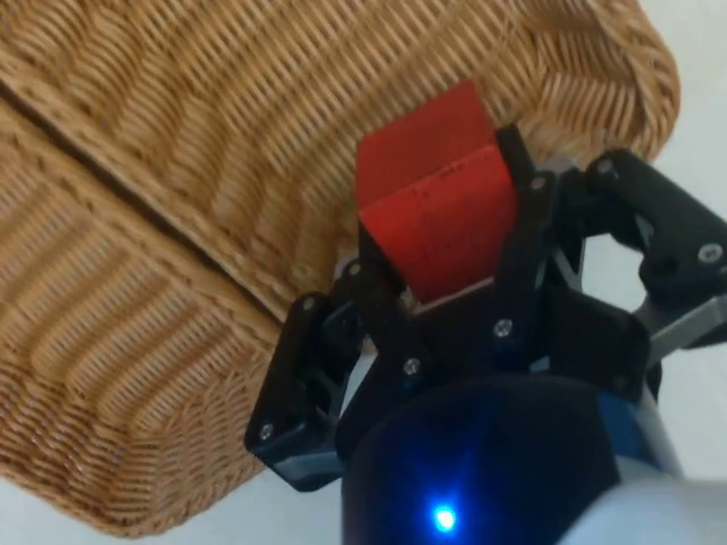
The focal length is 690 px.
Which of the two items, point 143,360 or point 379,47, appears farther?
point 143,360

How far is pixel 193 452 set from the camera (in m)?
0.422

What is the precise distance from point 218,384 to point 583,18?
288 millimetres

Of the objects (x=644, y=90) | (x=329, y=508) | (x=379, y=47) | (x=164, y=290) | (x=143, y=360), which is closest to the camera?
(x=644, y=90)

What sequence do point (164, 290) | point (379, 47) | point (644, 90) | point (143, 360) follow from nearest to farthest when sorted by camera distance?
point (644, 90) < point (379, 47) < point (164, 290) < point (143, 360)

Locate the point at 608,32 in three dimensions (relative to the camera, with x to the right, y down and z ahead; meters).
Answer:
(0.084, -0.087, 0.241)

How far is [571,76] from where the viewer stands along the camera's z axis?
28.9 cm

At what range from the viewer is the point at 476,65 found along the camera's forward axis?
300 millimetres

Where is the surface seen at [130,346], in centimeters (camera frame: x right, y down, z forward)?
(-13.9, 3.7, 40.8)

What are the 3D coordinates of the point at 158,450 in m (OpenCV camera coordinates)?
(-0.132, 0.106, 0.443)

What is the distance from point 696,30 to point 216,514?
0.434 meters

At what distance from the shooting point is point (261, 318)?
32.9 cm

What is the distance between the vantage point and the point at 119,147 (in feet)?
0.902

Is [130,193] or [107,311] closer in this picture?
[130,193]

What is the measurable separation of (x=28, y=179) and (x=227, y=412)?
17.0 centimetres

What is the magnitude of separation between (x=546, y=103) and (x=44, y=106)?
0.667ft

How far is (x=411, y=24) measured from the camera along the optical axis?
29.2 cm

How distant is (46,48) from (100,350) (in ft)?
0.648

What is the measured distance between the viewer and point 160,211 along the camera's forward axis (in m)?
0.291

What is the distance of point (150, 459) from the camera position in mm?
441

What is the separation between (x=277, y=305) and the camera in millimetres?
320

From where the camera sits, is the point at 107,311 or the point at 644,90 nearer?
the point at 644,90

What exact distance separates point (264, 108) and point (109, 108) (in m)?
0.068
